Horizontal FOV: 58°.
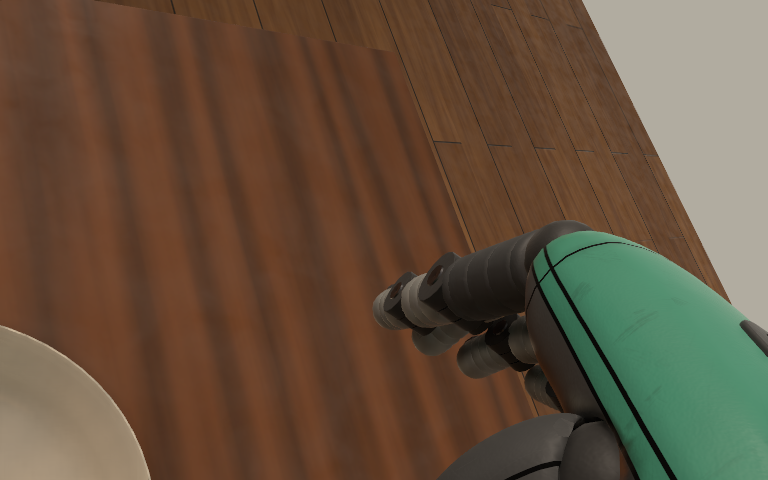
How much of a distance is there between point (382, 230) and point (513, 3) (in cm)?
233.9

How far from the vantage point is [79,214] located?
0.460 meters

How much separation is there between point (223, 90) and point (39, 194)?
0.611 ft

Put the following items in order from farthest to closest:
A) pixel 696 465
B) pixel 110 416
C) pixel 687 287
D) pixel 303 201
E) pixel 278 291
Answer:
pixel 303 201 > pixel 278 291 > pixel 110 416 > pixel 687 287 > pixel 696 465

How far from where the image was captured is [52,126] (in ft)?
1.562

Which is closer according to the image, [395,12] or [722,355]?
[722,355]

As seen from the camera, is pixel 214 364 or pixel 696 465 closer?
pixel 696 465

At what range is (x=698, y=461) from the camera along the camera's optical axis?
0.262 feet

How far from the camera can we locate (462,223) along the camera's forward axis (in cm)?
193.6

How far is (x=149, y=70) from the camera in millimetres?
545

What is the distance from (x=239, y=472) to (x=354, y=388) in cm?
11.4

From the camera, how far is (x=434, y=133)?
2.042 m

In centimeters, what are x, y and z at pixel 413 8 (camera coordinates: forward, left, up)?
(227.0, -9.7, 76.3)

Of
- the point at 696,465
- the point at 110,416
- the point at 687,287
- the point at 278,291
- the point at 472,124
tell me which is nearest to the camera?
the point at 696,465

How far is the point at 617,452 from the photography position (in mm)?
92

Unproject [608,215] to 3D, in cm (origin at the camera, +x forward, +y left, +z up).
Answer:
(242.6, -79.1, 8.6)

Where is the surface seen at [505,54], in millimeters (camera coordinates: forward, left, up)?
(2495, -440, 672)

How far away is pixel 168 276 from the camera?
18.82 inches

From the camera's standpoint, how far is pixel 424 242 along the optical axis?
0.645m

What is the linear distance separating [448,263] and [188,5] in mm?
1687

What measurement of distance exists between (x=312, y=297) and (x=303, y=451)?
11.9cm

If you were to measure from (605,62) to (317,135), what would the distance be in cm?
264.7

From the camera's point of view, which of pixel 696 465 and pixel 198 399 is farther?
pixel 198 399
